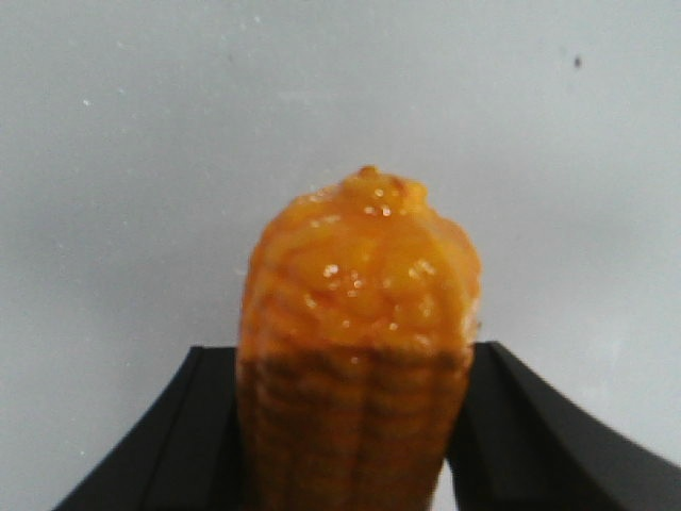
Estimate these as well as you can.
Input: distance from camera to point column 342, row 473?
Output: 88 mm.
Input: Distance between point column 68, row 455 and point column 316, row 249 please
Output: 111 mm.
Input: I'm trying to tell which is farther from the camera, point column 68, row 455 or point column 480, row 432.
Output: Point column 68, row 455.
